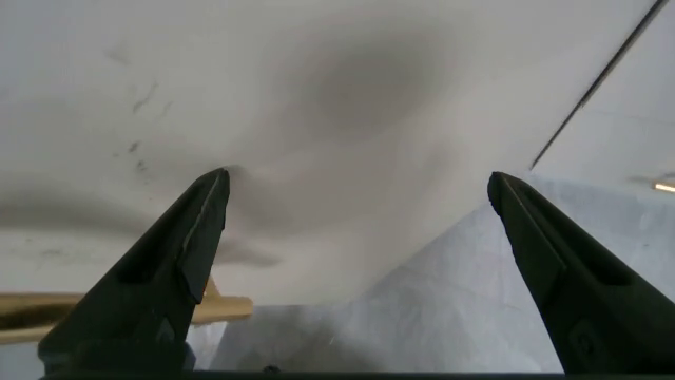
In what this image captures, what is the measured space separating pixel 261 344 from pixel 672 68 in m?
0.779

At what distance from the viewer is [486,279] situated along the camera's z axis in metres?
0.664

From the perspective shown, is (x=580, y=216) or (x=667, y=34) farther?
(x=580, y=216)

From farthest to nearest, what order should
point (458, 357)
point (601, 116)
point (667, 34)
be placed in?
point (458, 357) → point (601, 116) → point (667, 34)

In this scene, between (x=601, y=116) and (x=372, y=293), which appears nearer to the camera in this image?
(x=601, y=116)

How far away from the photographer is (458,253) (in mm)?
694

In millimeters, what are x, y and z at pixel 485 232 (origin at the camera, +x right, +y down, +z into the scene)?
(302, 87, 691)

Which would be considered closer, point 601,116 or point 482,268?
point 601,116

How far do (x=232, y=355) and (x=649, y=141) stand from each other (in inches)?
32.03

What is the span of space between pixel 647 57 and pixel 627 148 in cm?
17.4

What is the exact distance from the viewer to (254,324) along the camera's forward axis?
0.767 meters

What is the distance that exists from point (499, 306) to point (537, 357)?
99mm

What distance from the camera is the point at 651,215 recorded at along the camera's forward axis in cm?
61.8

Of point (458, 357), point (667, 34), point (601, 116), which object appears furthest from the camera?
point (458, 357)

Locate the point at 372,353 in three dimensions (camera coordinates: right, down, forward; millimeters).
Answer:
(74, 323, 679)

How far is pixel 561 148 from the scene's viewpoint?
49.4 centimetres

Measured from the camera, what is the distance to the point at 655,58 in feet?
1.002

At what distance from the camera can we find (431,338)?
0.658m

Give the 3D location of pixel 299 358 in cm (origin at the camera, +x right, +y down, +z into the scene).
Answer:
(-7.5, 35.0, 71.3)

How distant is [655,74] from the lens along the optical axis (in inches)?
12.62

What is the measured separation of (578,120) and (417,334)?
46.3 cm

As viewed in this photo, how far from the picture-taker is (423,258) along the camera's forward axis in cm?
71.2

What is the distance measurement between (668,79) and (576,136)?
137 millimetres
